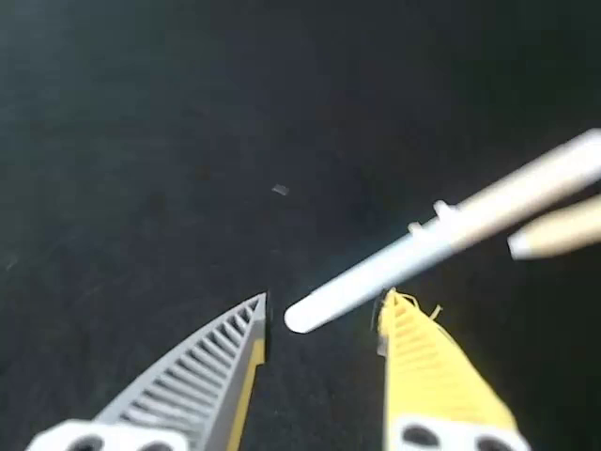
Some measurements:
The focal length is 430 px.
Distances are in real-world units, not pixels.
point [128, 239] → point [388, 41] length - 15 cm.
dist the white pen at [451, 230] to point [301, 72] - 10 cm.
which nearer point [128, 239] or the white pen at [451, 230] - The white pen at [451, 230].
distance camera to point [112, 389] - 20 cm.
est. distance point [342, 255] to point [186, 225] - 7 cm.
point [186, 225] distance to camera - 20 cm.
